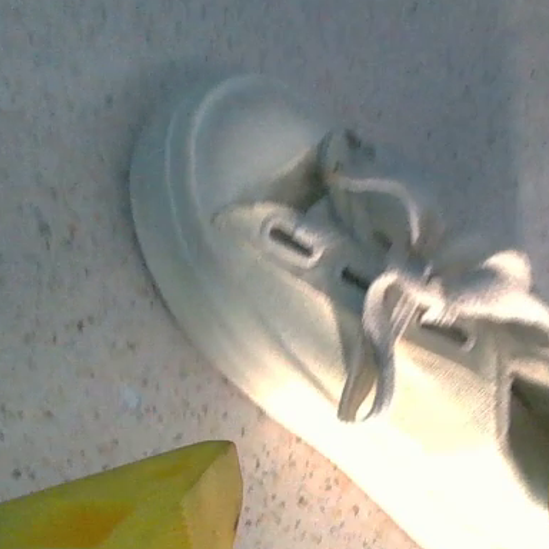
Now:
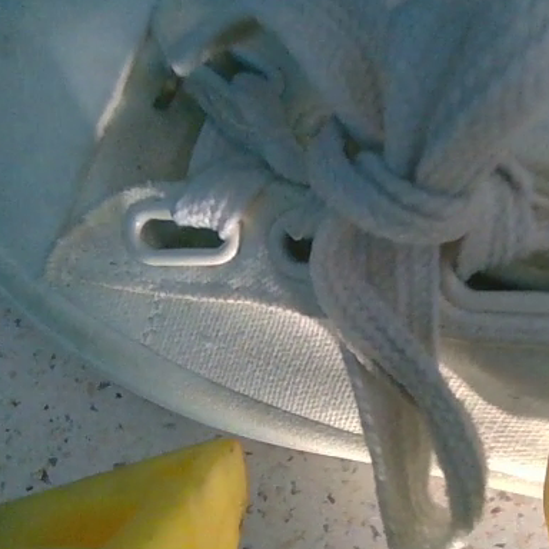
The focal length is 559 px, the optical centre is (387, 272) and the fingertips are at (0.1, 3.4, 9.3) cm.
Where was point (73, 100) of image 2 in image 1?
[273, 152]
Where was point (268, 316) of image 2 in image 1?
[312, 301]
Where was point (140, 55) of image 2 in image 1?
[311, 152]
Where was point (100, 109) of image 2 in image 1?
[282, 164]
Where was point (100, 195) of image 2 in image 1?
[262, 198]
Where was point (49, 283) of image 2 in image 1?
[210, 222]
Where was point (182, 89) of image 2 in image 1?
[324, 179]
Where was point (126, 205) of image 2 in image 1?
[274, 209]
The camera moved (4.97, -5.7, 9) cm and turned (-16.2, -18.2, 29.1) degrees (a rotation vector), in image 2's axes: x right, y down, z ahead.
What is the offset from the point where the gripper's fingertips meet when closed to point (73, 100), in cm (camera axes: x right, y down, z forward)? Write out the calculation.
In image 1: (273, 152)
Lens distortion: small
Without the rotation = (273, 152) rotated by (16.2, 18.2, -29.1) degrees = (355, 17)
Shift in x = 355 - 73 = 282 px
Pixels from centre = 355 - 387 = -32 px
Depth = (focal length * move right - pixels from centre * move ahead) / shift = (559 * 4.97 - (-32) * 9) / 282 = (2778.23 - (-288)) / 282 = 3066.23 / 282 = 10.9 cm
Right of the camera = (x - centre x) * depth / focal length = (73 - 387) * 10.9 / 559 = -6.1 cm
Down from the camera = (y - centre y) * depth / focal length = (100 - 272) * 10.9 / 559 = -3.4 cm
Offset = (right, down, depth) - fingertips = (-6.1, -3.4, 10.9) - (0.1, 3.4, 9.3) = (-6.2, -6.8, 1.6) cm
Would the fingertips close on that exact spot? no
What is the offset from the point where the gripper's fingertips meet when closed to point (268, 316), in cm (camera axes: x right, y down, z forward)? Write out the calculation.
In image 1: (312, 301)
Lens distortion: small
Without the rotation = (312, 301) rotated by (16.2, 18.2, -29.1) degrees = (468, 134)
Shift in x = 468 - 268 = 200 px
Pixels from centre = 468 - 387 = 81 px
Depth = (focal length * move right - pixels from centre * move ahead) / shift = (559 * 4.97 - 81 * 9) / 200 = (2778.23 - 729) / 200 = 2049.23 / 200 = 10.2 cm
Right of the camera = (x - centre x) * depth / focal length = (268 - 387) * 10.2 / 559 = -2.2 cm
Down from the camera = (y - centre y) * depth / focal length = (316 - 272) * 10.2 / 559 = 0.8 cm
Offset = (right, down, depth) - fingertips = (-2.2, 0.8, 10.2) - (0.1, 3.4, 9.3) = (-2.3, -2.6, 0.9) cm
Would the fingertips close on that exact spot? no
